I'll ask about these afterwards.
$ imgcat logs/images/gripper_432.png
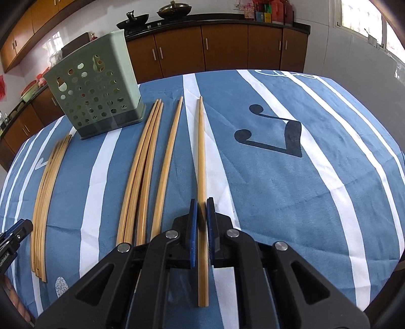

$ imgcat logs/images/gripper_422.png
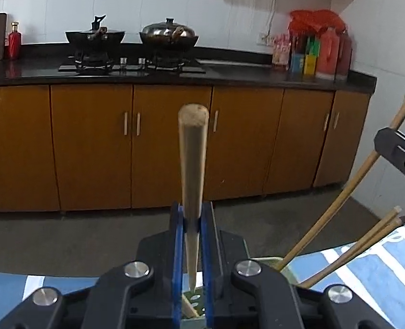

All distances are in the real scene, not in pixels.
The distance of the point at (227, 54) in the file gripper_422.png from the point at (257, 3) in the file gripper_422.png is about 17.2 in.
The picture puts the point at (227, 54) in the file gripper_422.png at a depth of 74.6 in.
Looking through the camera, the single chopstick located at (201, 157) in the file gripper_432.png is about 6.3 in away.
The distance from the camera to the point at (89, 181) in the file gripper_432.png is 6.2 in.
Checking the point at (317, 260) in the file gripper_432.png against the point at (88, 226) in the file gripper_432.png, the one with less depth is the point at (317, 260) in the file gripper_432.png.
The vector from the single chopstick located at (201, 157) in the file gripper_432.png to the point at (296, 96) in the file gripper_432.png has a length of 9.2 in.
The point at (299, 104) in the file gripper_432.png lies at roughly 8.8 in from the camera.
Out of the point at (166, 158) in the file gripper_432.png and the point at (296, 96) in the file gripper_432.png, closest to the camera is the point at (166, 158) in the file gripper_432.png.
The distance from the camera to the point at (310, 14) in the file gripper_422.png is 72.0 in.
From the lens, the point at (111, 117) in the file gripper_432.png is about 7.9 in away.
